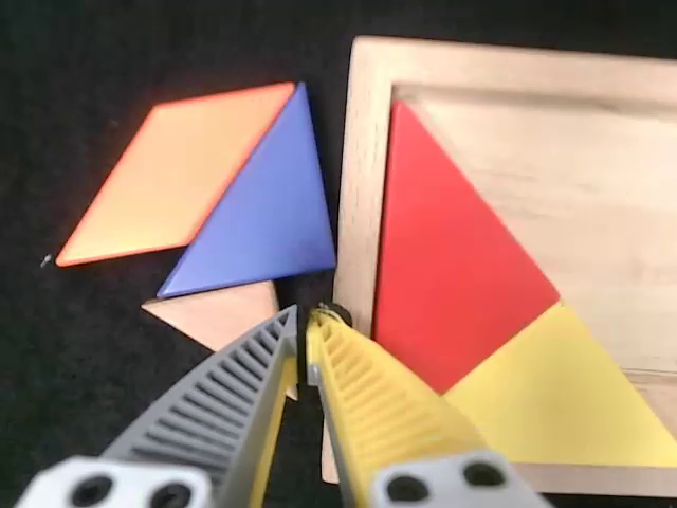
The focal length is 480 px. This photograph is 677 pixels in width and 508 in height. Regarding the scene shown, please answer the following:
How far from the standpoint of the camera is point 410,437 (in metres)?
0.083

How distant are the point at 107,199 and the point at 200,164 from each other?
2.4 centimetres

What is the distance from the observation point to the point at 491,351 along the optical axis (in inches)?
5.21

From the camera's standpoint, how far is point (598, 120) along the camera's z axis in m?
0.125

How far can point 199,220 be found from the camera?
11.8cm

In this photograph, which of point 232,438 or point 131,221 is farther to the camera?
point 131,221

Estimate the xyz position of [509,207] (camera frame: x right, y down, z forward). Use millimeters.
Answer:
(48, -11, 128)

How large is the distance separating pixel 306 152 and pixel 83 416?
96 millimetres

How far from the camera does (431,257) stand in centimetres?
12.8

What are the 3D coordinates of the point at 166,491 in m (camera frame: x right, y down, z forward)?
(-0.023, 0.035, 0.070)

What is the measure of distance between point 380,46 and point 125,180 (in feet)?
0.228

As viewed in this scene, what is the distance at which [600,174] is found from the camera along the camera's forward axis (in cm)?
12.7

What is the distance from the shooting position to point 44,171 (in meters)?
0.123

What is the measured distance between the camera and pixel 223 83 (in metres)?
0.121

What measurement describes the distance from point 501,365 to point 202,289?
83 mm

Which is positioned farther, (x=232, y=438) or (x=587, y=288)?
(x=587, y=288)

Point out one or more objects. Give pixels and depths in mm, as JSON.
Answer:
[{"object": "plain wood triangle", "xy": [217, 314], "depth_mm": 123}, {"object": "darker blue triangle", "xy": [264, 217], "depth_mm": 118}, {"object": "orange parallelogram", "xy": [175, 169], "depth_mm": 116}, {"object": "wooden tray", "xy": [365, 159], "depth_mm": 122}]

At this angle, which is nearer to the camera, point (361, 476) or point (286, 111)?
point (361, 476)
